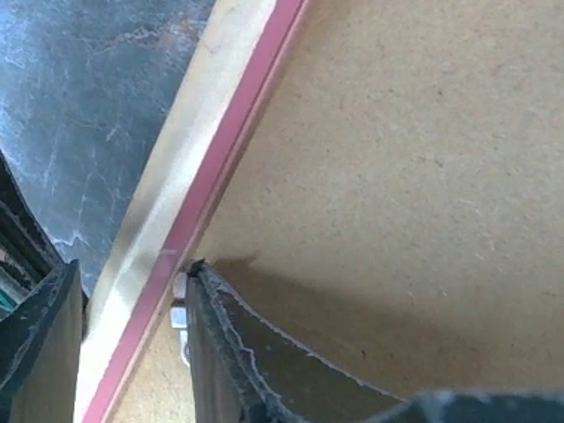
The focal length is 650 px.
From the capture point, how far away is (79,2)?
0.194m

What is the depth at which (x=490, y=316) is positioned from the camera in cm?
11.8

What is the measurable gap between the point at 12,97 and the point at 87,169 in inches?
1.98

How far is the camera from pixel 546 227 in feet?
0.371

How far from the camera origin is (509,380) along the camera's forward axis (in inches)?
4.59

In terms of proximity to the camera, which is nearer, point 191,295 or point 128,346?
point 191,295

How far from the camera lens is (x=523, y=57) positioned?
115 mm

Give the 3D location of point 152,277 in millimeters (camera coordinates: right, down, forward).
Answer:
(-31, 16, 152)

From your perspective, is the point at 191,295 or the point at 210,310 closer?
the point at 210,310

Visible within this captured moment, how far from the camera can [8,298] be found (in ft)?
0.478

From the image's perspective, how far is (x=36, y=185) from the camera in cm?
20.9

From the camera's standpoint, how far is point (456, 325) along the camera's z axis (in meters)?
0.121

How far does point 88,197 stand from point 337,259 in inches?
3.66

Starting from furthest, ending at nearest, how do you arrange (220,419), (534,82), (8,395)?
(534,82), (220,419), (8,395)

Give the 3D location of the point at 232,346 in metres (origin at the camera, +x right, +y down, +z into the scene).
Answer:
(-0.007, 0.019, 0.094)

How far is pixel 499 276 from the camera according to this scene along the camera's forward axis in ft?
0.384

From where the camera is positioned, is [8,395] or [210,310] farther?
[210,310]

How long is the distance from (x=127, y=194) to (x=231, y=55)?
0.215 feet

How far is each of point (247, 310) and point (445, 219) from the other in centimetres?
3.9

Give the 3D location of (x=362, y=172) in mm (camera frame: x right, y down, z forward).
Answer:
(15, -8, 130)

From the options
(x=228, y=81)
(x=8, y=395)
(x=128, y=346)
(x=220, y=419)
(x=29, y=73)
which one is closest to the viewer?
(x=8, y=395)

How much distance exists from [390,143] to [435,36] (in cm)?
2.0

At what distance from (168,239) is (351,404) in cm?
8.1
